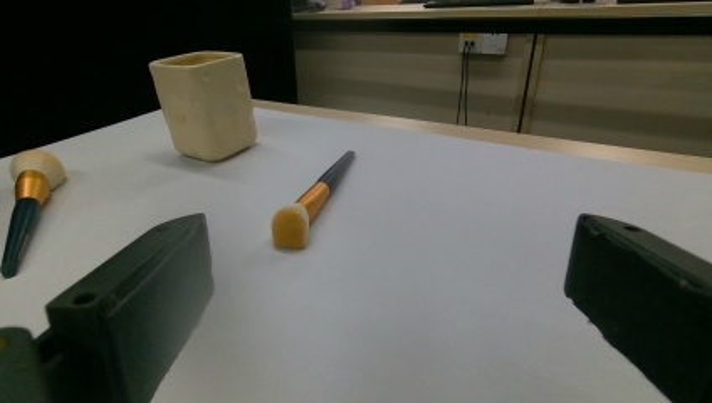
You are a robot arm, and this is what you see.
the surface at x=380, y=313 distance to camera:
0.22m.
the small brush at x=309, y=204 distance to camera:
0.30m.
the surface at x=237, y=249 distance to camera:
0.28m.
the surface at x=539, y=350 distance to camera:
0.19m.
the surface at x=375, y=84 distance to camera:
1.62m.
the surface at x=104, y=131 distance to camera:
0.54m.
